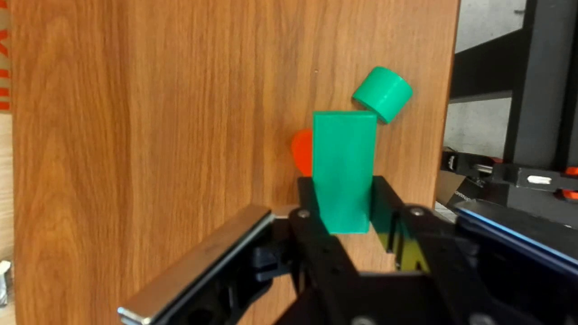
[INFO] the plain green bar seen at [344, 129] breadth (centimeters): 2.9
[INFO] true length of the plain green bar seen at [344, 129] (centimeters): 6.1
[INFO] the plain green bar seen at [344, 129] z distance from camera (centimeters): 15.7
